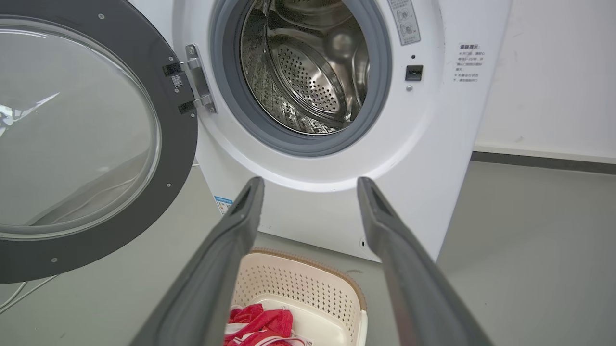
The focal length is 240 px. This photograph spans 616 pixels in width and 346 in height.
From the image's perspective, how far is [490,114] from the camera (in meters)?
0.82

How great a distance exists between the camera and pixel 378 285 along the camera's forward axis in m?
0.58

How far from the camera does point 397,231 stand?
78 mm

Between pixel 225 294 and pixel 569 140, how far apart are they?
3.840 feet

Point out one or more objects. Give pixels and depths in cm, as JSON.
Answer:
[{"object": "metal hinge", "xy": [197, 80], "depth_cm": 49.2}]

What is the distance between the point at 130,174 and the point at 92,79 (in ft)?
0.56

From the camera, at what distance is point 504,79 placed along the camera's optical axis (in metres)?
0.75

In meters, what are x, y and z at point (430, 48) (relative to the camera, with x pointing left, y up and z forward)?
(-0.171, 0.166, 0.319)

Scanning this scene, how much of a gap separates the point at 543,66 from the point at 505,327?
0.75m

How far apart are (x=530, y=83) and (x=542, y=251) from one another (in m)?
0.52

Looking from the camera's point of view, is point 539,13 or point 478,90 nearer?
point 478,90

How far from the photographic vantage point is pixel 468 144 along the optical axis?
35.2 cm

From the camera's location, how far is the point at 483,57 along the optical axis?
0.944 feet

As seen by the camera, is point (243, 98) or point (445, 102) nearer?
point (445, 102)

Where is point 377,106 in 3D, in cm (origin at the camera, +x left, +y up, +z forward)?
(-11.8, 10.6, 39.1)

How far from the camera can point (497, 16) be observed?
0.857 feet

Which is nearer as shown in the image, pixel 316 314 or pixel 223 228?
pixel 223 228

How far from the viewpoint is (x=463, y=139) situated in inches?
13.84
